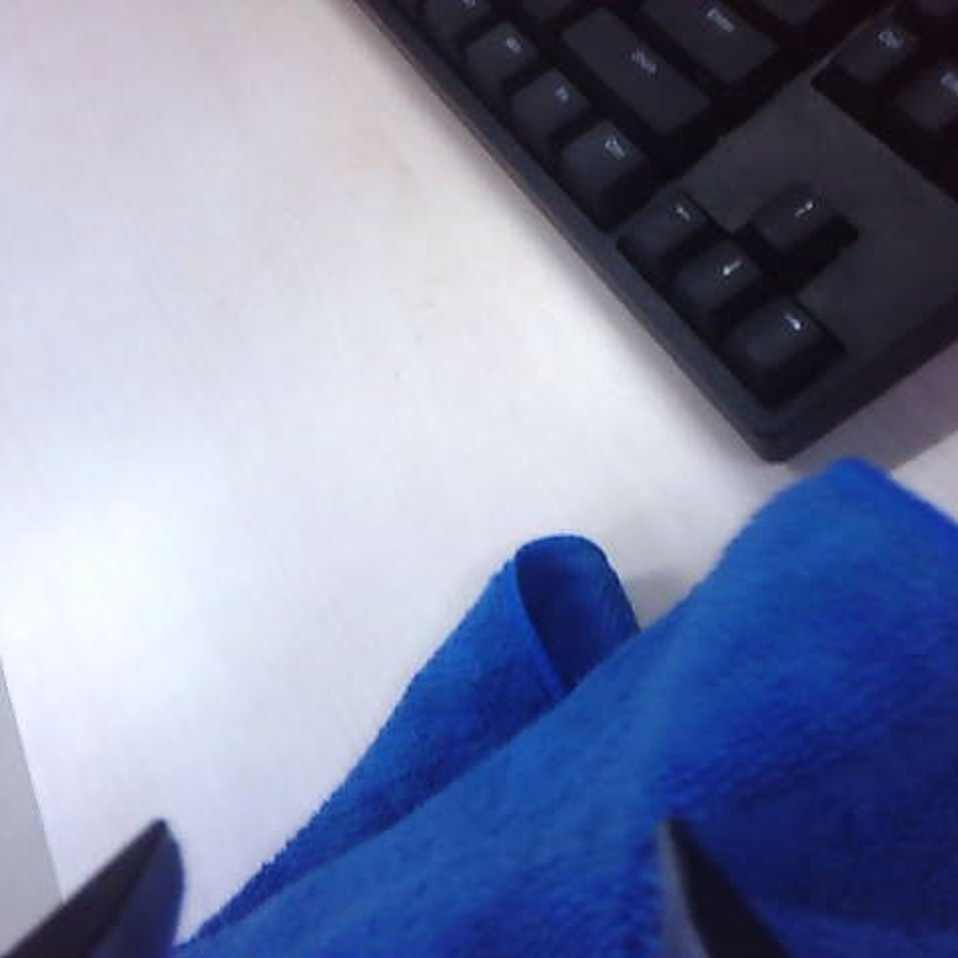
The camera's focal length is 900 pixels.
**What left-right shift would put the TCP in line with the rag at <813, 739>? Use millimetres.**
50 mm right

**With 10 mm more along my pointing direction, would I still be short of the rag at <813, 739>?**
yes

